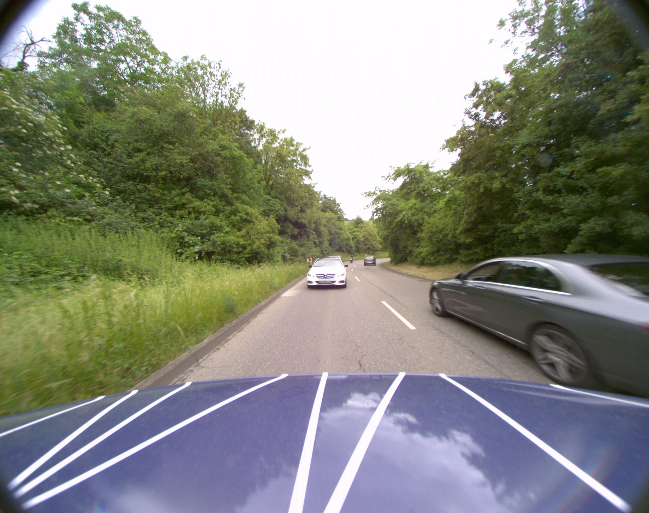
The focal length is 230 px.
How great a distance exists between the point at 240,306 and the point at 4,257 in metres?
5.34

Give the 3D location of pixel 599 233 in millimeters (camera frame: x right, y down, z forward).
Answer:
(6274, -596, 5220)

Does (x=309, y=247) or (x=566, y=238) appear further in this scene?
(x=309, y=247)

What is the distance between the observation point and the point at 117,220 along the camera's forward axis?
944 cm

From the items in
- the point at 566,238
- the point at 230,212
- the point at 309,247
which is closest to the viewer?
the point at 566,238

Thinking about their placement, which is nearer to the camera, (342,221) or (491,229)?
(491,229)

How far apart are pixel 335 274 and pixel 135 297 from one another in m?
7.23

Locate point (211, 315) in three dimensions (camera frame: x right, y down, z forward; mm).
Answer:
(-2381, 1178, 4746)

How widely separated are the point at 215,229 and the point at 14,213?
670 centimetres

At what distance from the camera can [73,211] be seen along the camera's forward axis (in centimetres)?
842

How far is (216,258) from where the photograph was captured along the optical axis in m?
11.6

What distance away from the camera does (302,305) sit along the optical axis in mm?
7712

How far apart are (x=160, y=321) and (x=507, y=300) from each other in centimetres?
515

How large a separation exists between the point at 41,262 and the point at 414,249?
21.9 meters

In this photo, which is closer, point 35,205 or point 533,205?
point 533,205

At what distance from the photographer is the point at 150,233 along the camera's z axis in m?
9.50

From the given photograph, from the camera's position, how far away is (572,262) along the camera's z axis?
7053mm

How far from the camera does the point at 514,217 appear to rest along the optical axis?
30.3 ft

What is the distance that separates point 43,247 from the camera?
6099 mm

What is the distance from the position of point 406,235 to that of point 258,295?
711 inches

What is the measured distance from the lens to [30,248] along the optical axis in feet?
20.5

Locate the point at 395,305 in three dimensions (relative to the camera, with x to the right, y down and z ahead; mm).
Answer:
(2308, 1524, 7543)

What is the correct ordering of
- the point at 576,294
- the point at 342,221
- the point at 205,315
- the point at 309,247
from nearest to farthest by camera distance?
the point at 576,294 → the point at 205,315 → the point at 309,247 → the point at 342,221
